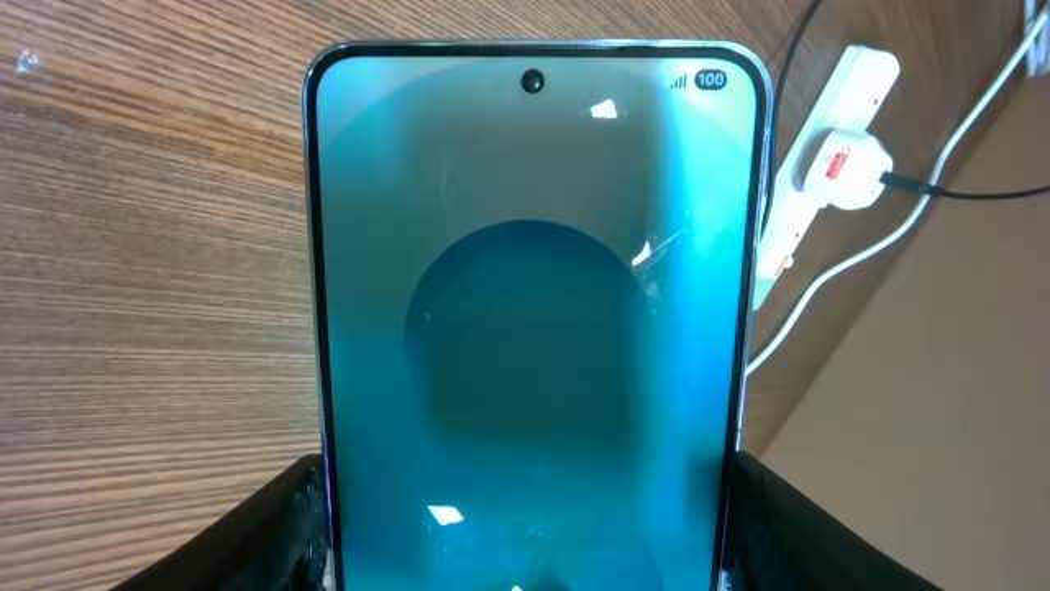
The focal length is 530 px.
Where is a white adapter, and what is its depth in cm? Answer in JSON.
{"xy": [865, 73], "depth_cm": 36.3}
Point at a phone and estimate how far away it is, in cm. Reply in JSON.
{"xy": [537, 171], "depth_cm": 7.9}
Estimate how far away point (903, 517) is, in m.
0.67
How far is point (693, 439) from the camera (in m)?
0.09
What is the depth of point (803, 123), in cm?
38.5
